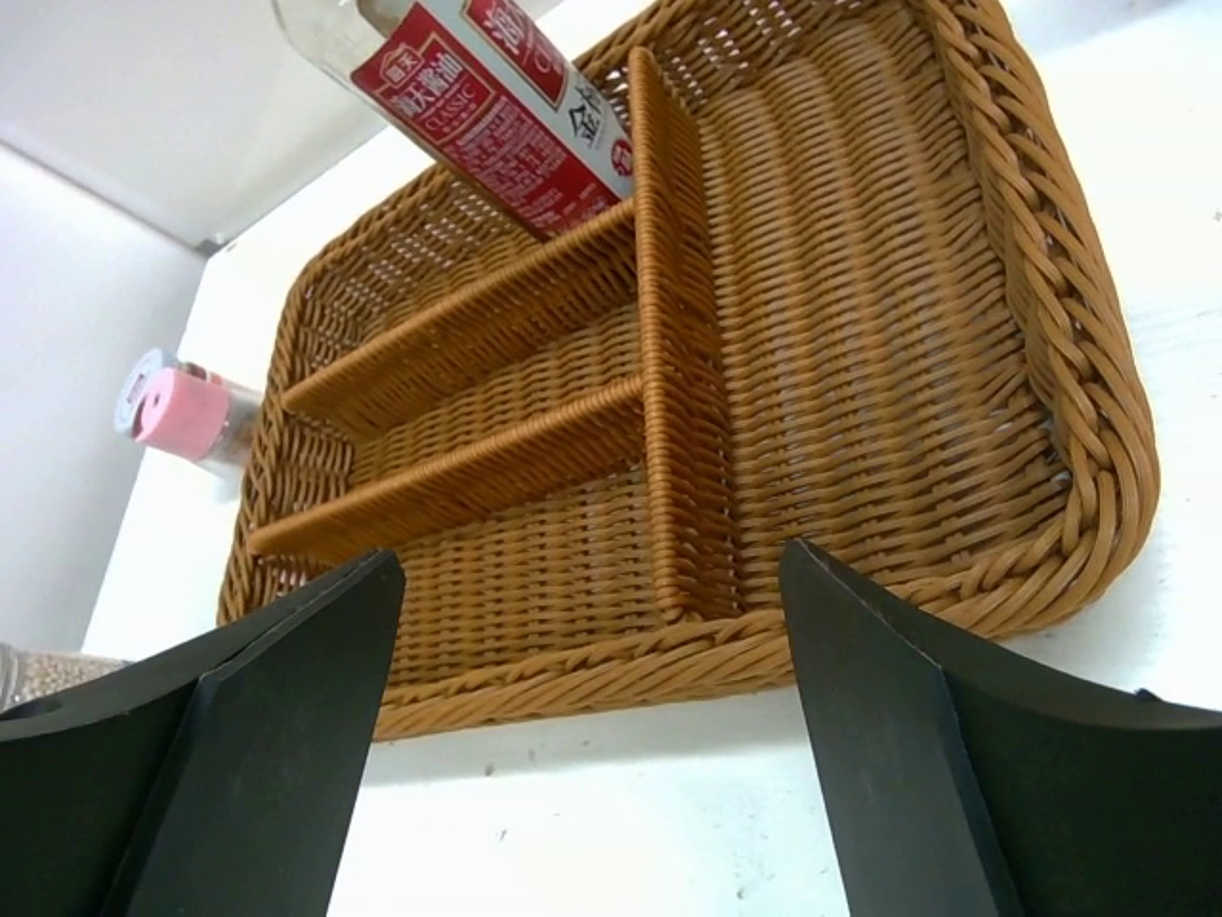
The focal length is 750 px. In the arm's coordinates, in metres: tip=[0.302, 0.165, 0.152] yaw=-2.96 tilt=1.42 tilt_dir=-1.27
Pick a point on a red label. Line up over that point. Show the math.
Red label: pixel (422, 77)
Going straight down, the gripper lands at: (756, 636)
Gap right in the picture ≈ -0.054 m
Gap up in the picture ≈ 0.180 m
Picture right, in the arm's axes = (cos(yaw), sin(yaw)) = (cos(-2.96), sin(-2.96)) = (-0.984, -0.181)
Picture up, in the arm's axes = (-sin(yaw), cos(yaw)) = (0.181, -0.984)
Move = gap right * picture right + gap up * picture up = -0.054 * (-0.984, -0.181) + 0.180 * (0.181, -0.984) = (0.086, -0.167) m
New position = tip + move = (0.302, 0.165) + (0.086, -0.167) = (0.388, -0.002) m
Distance to move = sqrt(0.086^2 + (-0.167)^2) = 0.188 m
Lined up before moving (within 0.02 m)? 0.188 >= 0.02, so no
